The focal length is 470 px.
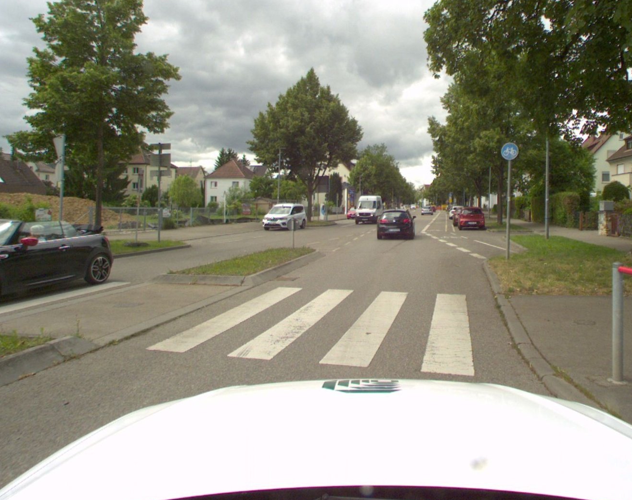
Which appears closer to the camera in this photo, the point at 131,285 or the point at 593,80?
the point at 131,285

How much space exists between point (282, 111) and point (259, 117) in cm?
280

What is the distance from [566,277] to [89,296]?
8662 millimetres

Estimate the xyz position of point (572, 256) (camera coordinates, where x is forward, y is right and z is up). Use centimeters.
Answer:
(1130, 647, -16)

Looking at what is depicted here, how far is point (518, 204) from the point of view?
4450 cm

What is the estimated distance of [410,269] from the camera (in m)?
11.1

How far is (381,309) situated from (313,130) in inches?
1240

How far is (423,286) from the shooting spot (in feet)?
29.0

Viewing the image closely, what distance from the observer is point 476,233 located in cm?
2497

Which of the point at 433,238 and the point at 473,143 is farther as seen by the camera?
the point at 473,143

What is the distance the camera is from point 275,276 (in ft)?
34.6

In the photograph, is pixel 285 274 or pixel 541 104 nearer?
pixel 285 274

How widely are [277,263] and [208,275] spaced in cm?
219

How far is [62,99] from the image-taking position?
14.8 metres

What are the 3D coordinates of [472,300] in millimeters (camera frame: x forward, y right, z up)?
(7530, 2579, -801)

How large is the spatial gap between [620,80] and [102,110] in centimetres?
1664

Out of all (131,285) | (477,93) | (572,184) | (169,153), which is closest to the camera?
(131,285)

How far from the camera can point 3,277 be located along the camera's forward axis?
8199 millimetres

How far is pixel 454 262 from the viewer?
40.0 ft

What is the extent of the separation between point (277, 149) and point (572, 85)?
1050 inches

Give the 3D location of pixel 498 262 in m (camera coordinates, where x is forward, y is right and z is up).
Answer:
(10.86, 4.37, -0.30)

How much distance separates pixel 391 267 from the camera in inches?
459

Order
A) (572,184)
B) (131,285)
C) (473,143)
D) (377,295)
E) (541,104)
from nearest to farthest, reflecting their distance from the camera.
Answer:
(377,295) → (131,285) → (541,104) → (473,143) → (572,184)
